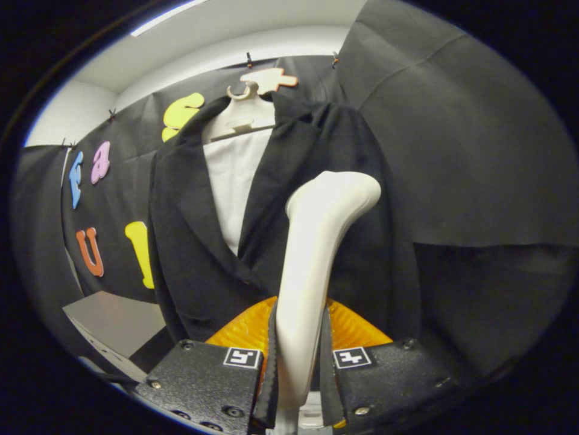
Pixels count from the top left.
1. Which is more close to camera, the spot at <442, 138> or the spot at <298, 276>?
The spot at <298, 276>.
2. Give the depth of the garment steamer at pixel <312, 254> relative to the camera. I need it in cm.
Around 12.1 cm.
3. What's nearer the camera in this picture, the jacket at pixel <363, 250> or the white shirt at pixel <230, 181>?
The jacket.
4. What depth does the camera see the spot at <144, 185> at? I need it in cm.
Around 55.4 cm.
5. I want to know how far the spot at <146, 246> is from the camera. I need it in cm.
Around 56.2 cm.
6. what depth is the spot at <343, 259> at
I need it in cm.
Around 22.0 cm.
7. Is the spot at <392, 223> at a shallower depth than the spot at <154, 159>? Answer yes or no.
Yes.
